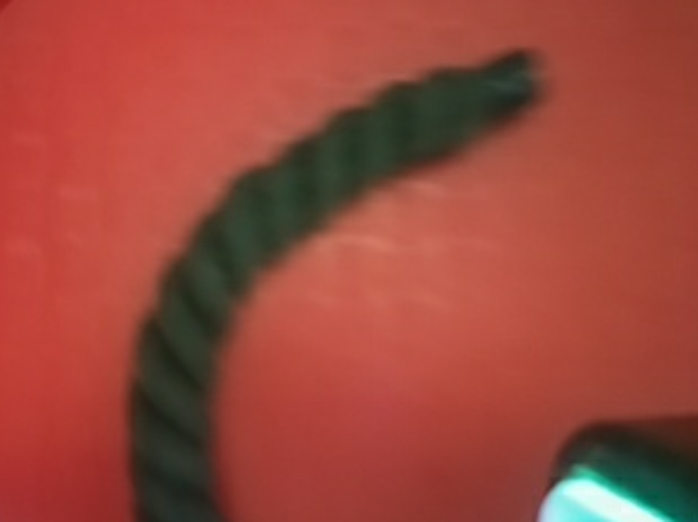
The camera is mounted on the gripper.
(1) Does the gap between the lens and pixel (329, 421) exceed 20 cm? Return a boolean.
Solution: false
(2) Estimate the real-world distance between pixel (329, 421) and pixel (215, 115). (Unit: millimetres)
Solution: 47 mm
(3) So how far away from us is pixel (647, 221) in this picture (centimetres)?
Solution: 11.1 cm
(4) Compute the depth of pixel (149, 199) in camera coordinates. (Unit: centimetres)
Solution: 10.6 cm
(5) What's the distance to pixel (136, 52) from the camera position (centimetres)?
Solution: 10.7 cm
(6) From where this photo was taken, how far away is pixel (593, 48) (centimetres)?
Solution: 11.2 cm
